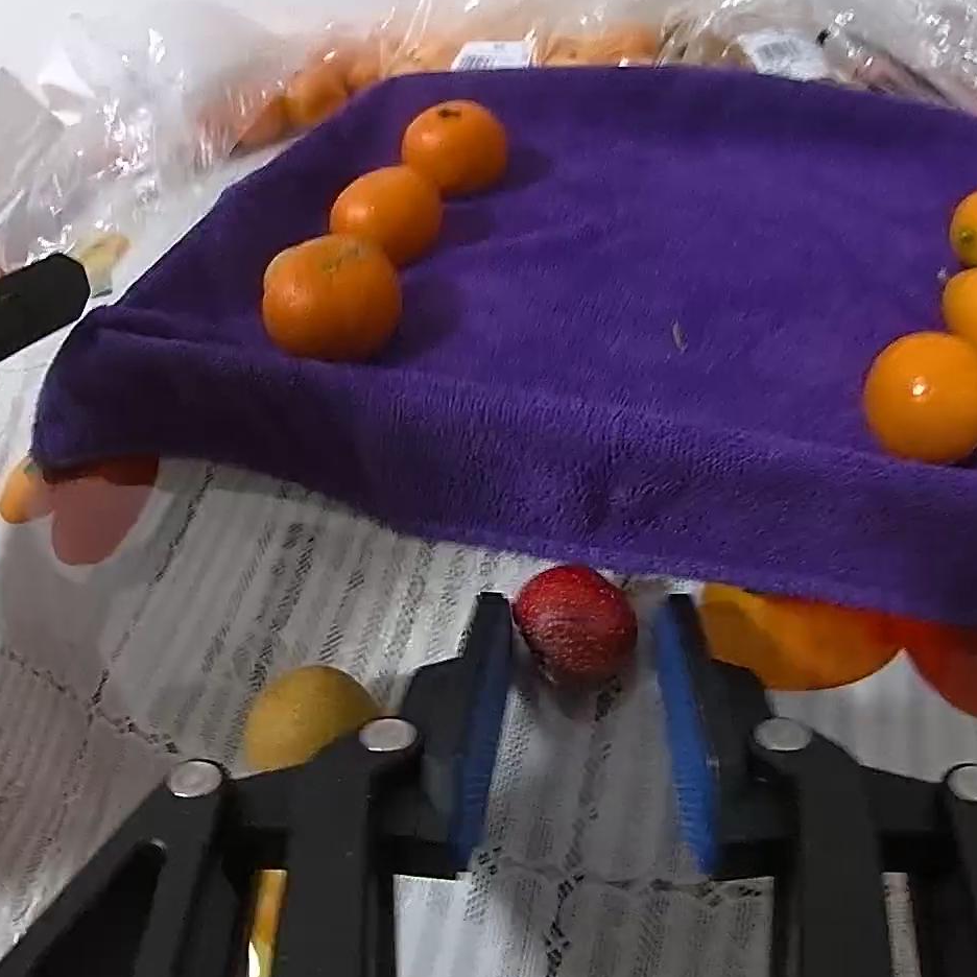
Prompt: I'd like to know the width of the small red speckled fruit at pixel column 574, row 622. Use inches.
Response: 0.8 in

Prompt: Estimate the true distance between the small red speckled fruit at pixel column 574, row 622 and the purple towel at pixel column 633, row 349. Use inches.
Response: 3.4 in

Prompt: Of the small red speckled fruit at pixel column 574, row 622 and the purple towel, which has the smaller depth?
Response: the small red speckled fruit

